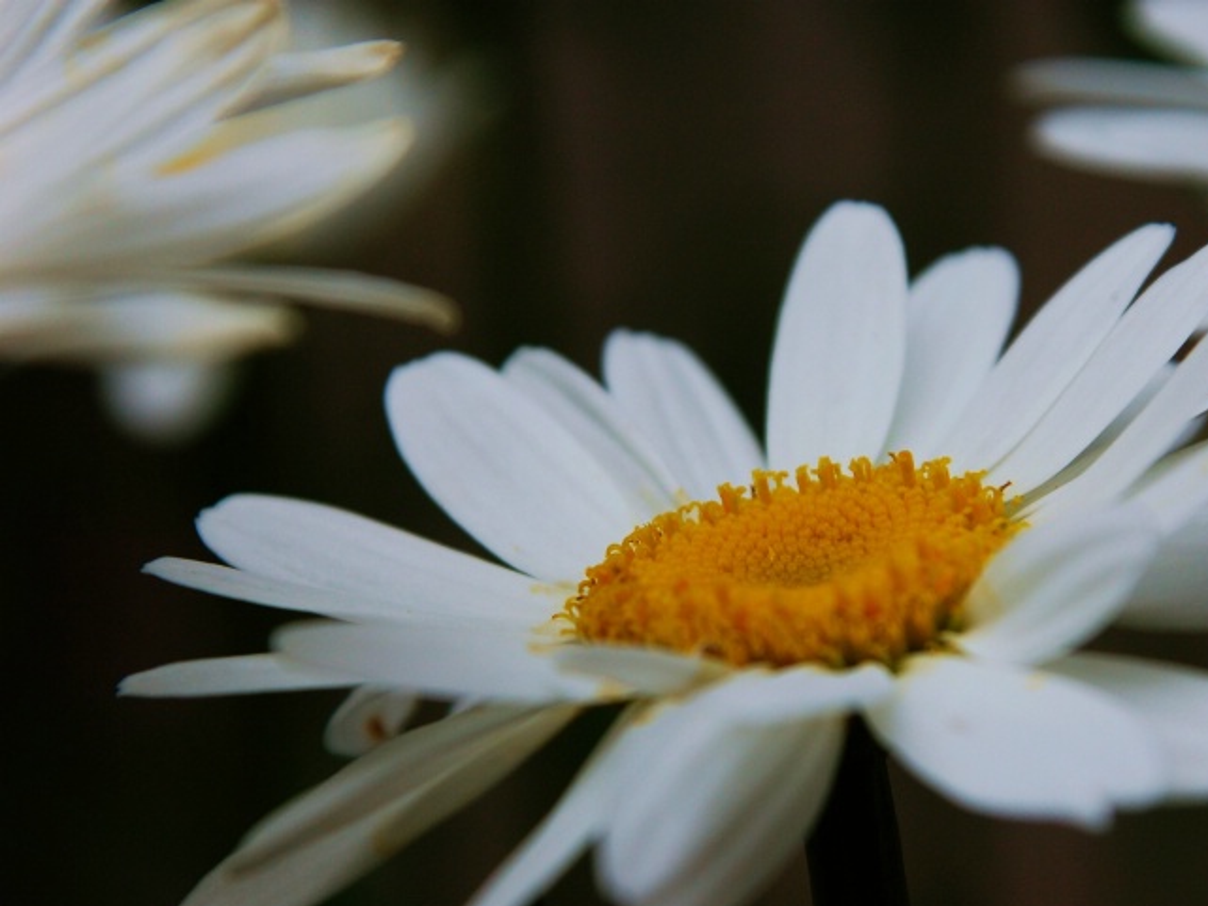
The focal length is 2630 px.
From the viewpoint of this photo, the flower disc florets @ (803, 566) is 11.7 cm away.
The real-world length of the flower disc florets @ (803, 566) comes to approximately 2.0 cm.
